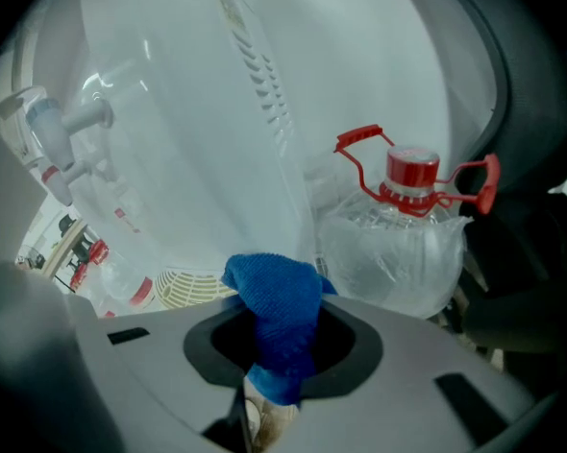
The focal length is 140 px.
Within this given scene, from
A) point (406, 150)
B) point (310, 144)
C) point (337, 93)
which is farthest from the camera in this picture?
point (310, 144)

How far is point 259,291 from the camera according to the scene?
7.4 centimetres

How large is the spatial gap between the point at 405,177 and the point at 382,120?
182 mm

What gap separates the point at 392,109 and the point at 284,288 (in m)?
0.345

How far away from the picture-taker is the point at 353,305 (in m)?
0.075

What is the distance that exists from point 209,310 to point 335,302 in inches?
2.89

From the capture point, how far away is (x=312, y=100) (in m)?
0.207

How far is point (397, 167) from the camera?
0.128 meters

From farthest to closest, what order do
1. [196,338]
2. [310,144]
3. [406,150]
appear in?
[310,144] → [406,150] → [196,338]

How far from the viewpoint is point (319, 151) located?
274 mm

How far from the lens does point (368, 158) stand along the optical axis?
26.5 cm

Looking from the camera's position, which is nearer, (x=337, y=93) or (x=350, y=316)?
(x=350, y=316)

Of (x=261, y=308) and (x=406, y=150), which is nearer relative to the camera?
(x=261, y=308)

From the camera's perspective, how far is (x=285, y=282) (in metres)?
0.076

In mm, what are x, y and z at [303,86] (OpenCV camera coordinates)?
(35, -246, 192)

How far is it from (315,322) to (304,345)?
0.045ft

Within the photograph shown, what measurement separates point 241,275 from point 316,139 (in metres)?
0.284

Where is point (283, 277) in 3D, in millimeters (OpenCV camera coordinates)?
(0, 28, 77)

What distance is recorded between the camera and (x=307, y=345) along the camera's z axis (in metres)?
0.067

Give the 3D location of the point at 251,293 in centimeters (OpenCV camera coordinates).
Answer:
(-1.8, 3.7, 7.5)

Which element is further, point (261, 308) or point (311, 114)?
point (311, 114)

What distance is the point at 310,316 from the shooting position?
7.3 centimetres
